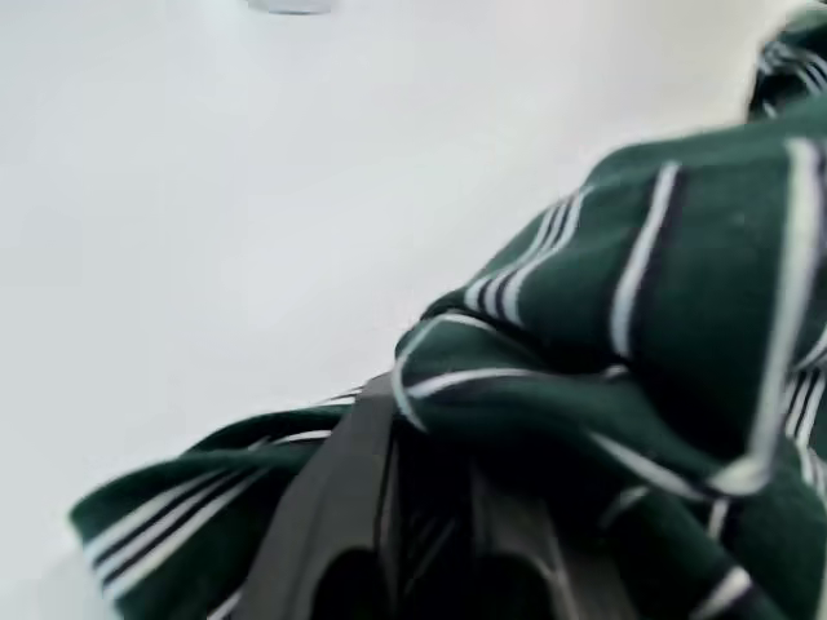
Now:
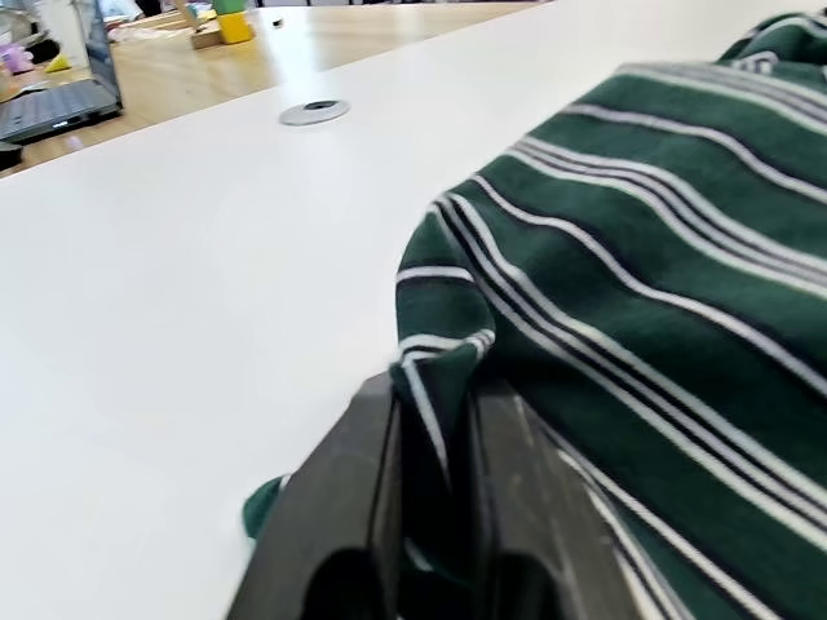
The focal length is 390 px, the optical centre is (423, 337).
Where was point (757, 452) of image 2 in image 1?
out of view
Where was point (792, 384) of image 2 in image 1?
out of view
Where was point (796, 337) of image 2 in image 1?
out of view
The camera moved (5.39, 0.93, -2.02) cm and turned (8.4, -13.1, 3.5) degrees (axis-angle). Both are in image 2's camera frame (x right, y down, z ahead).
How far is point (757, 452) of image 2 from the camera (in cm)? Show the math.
Match in image 1: out of view, so can't triangulate
Estimated depth: about 7.0 cm
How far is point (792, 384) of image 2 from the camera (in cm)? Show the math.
Match in image 1: out of view, so can't triangulate
Estimated depth: about 7.3 cm
